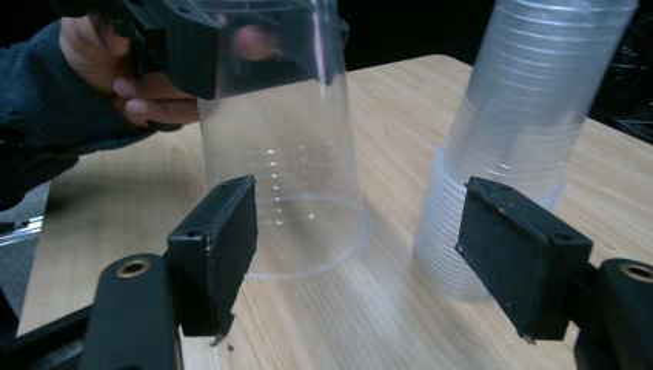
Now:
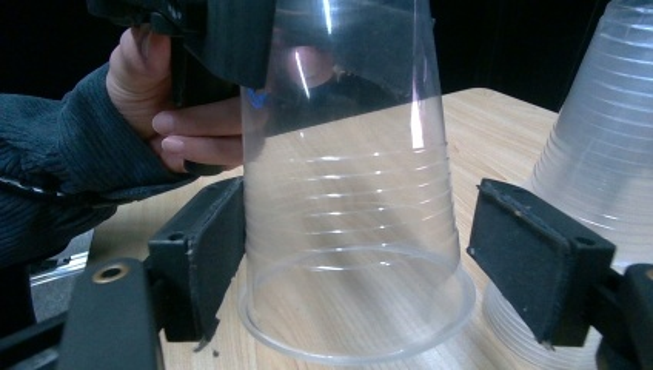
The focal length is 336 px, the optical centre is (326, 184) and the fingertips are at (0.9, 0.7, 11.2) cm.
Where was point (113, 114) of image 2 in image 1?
[70, 75]
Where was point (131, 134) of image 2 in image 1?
[91, 93]
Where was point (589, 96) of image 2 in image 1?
[488, 62]
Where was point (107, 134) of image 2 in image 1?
[66, 92]
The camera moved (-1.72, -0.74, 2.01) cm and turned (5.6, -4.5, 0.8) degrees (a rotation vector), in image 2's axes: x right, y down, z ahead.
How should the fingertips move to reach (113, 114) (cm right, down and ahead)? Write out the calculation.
In image 1: (70, 75)
Lens distortion: small
With the camera's turn undone = (70, 75) rotated by (-5.6, 4.5, -0.8) degrees = (114, 118)
Shift in y = 118 - 114 = 4 px, too small to triangulate
Depth ≈ 18.8 cm
Right of the camera = (x - centre x) · depth / focal length = (113 - 326) · 18.8 / 336 = -11.9 cm
Down from the camera = (y - centre y) · depth / focal length = (114 - 184) · 18.8 / 336 = -3.9 cm
From the fingertips = (right, down, depth) - fingertips = (-11.9, -3.9, 18.8) - (0.9, 0.7, 11.2) = (-12.8, -4.6, 7.6) cm
Between the fingers? no
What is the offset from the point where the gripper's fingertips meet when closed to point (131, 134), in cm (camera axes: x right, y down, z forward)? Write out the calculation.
In image 1: (91, 93)
Lens distortion: small
With the camera's turn undone = (91, 93) rotated by (-5.6, 4.5, -0.8) degrees = (132, 134)
Shift in x = 132 - 131 = 1 px, too small to triangulate
Depth ≈ 19.4 cm
Right of the camera = (x - centre x) · depth / focal length = (131 - 326) · 19.4 / 336 = -11.3 cm
Down from the camera = (y - centre y) · depth / focal length = (134 - 184) · 19.4 / 336 = -2.9 cm
From the fingertips = (right, down, depth) - fingertips = (-11.3, -2.9, 19.4) - (0.9, 0.7, 11.2) = (-12.2, -3.6, 8.2) cm
Between the fingers? no
